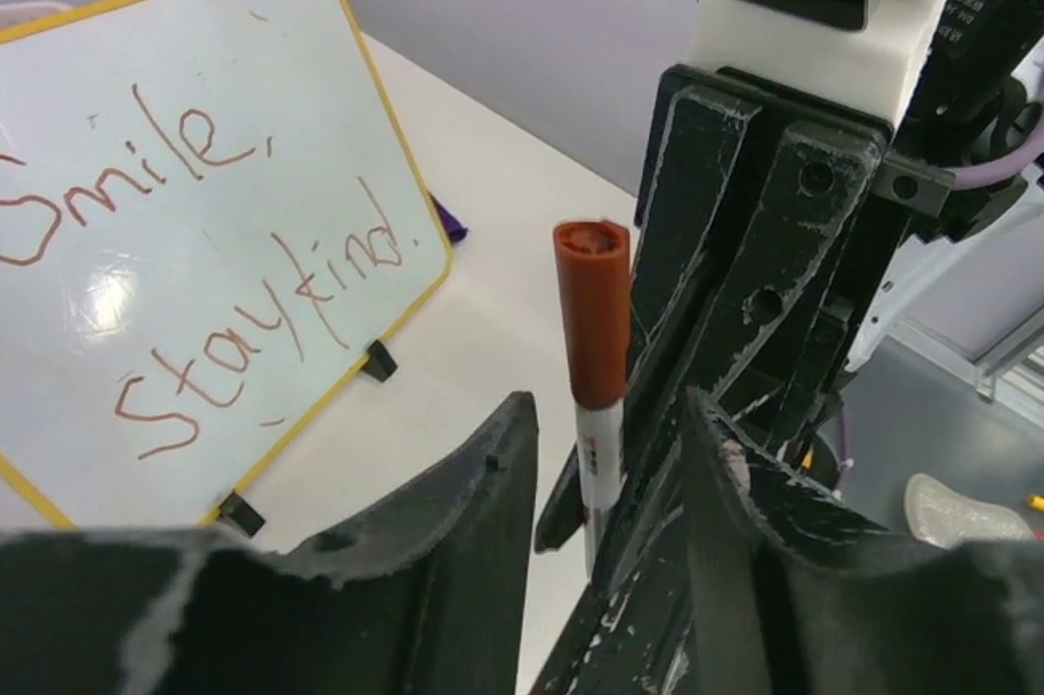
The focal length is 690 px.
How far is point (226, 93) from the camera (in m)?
0.426
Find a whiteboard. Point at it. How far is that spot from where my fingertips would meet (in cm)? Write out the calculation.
Where the fingertips would meet: pixel (607, 402), depth ≈ 14.9 cm
Whiteboard: pixel (189, 240), depth ≈ 41.0 cm
Forward = object depth - fingertip depth = 41.0 - 14.9 = 26.1 cm
Right of the fingertips ≈ -25.4 cm
Down from the fingertips ≈ -6.4 cm
Total distance = √(forward² + right² + down²) = √(26.1² + (-25.4)² + (-6.4)²) = 37.0 cm
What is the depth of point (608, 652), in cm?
48.4
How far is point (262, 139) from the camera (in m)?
0.451
